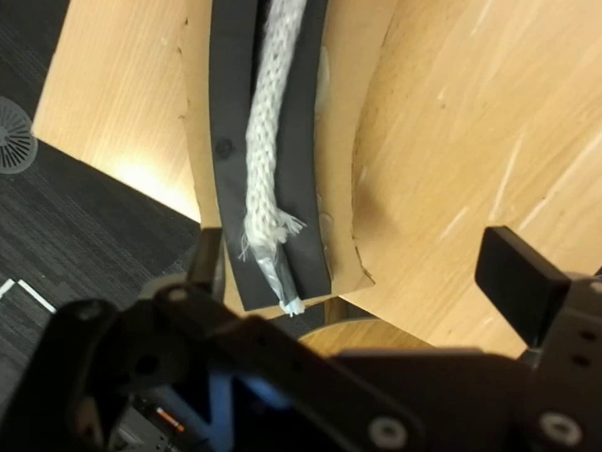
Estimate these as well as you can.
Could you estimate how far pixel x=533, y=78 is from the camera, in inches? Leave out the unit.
13.1
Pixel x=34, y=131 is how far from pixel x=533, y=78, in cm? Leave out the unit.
38.3
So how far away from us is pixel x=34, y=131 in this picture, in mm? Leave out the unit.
367
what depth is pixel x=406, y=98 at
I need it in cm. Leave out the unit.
34.2
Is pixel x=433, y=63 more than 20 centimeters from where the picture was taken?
yes
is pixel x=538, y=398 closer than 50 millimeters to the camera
no
